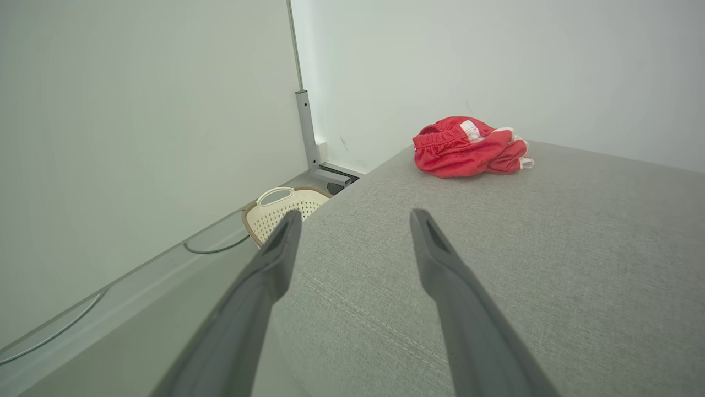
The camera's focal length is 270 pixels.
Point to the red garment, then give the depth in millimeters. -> (468, 147), 360mm
